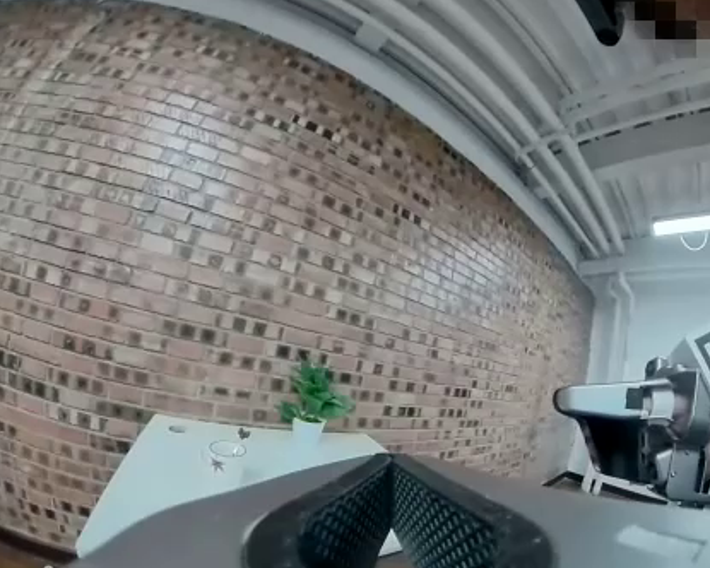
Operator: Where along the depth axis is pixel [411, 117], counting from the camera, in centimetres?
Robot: 132
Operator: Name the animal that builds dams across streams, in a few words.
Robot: The beaver
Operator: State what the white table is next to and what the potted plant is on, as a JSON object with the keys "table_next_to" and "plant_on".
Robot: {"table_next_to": "brick wall", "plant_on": "white table"}
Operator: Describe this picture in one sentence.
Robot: A gripper's dark textured fingers are in the foreground, with a white table holding a potted green plant and a clear container against a brick wall, and robotic equipment off to the right.
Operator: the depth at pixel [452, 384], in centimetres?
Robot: 123
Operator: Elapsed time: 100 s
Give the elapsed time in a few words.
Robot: 100 s
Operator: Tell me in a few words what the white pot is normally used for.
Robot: Holding a plant
